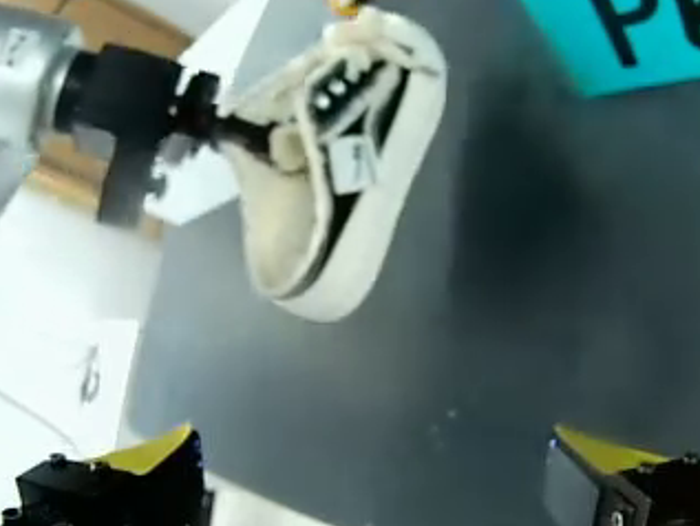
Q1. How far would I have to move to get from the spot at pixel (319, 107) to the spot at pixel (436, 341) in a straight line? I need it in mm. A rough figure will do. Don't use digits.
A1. One hundred ninety-six millimetres

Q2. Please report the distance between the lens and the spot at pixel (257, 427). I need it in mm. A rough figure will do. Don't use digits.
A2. Four hundred seventy millimetres

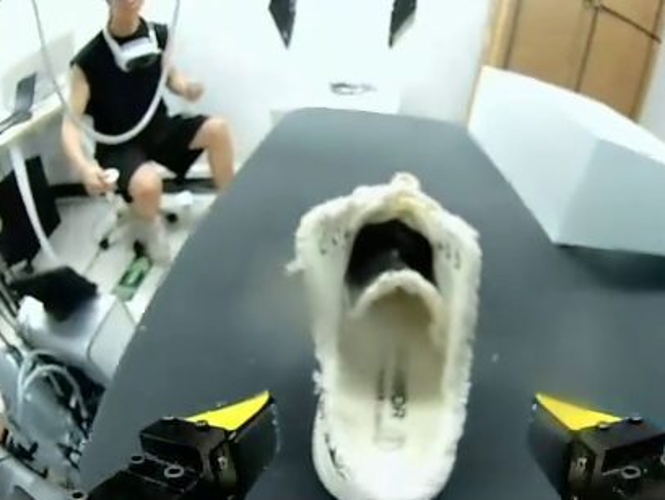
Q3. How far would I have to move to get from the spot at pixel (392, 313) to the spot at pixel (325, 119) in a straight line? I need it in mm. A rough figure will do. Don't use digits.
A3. Five hundred fourteen millimetres

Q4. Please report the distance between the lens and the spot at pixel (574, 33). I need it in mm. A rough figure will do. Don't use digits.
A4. Nine hundred thirty-one millimetres

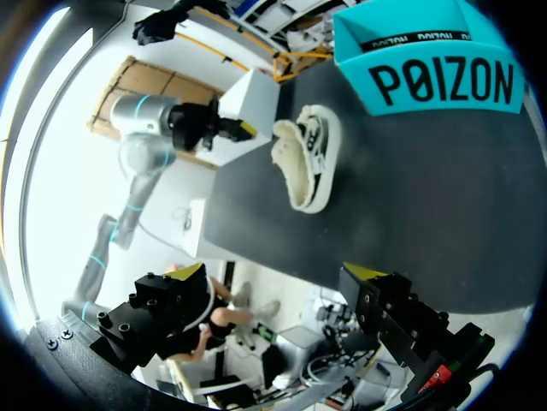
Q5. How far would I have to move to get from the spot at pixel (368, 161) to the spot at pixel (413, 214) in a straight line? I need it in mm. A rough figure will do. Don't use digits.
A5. One hundred thirty-six millimetres

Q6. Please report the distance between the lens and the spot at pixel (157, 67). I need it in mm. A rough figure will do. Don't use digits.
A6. One thousand one hundred twenty-one millimetres

